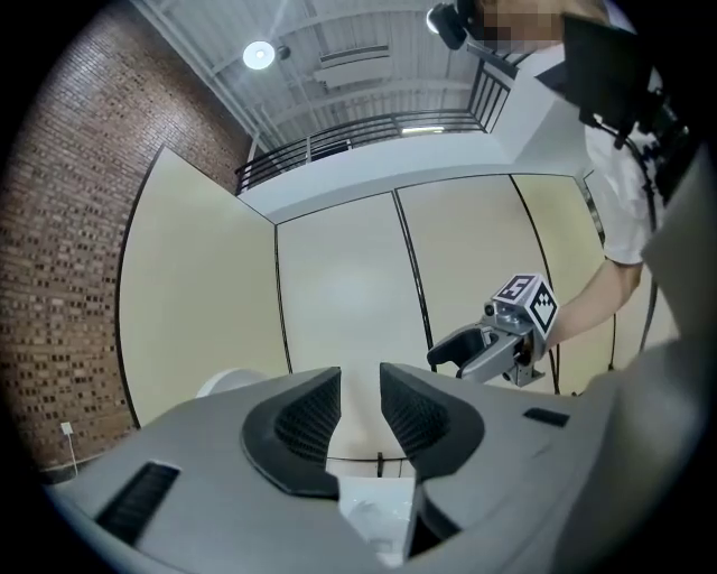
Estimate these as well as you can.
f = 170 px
> Please report the distance between the lens and the spot at 350,215. Measure in cm. Leave out the unit.
104
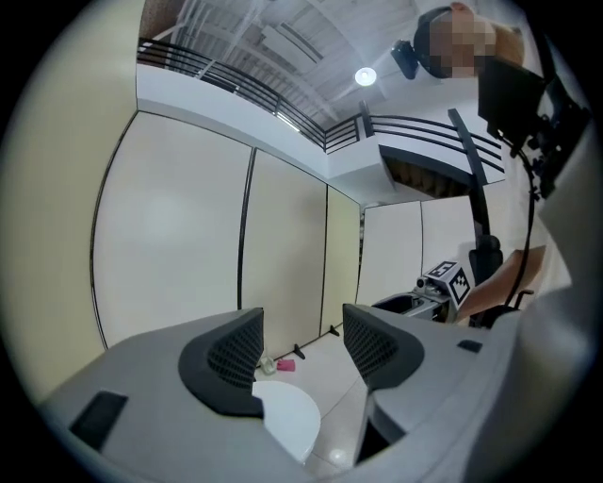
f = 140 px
> Please report the distance between the lens and the spot at 291,261. Measure in cm. Leave out the unit.
118
